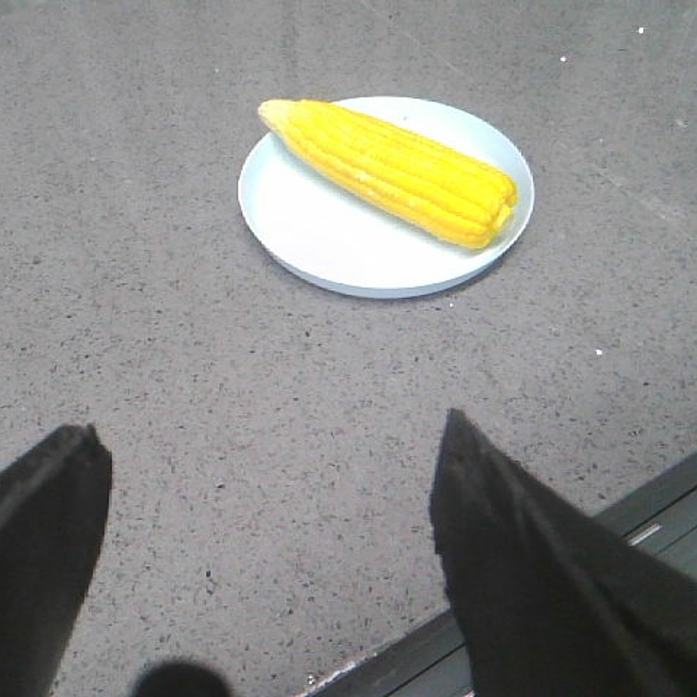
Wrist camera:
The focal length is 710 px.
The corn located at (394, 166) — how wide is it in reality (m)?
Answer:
0.049 meters.
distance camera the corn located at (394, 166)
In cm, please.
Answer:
42.4 centimeters.
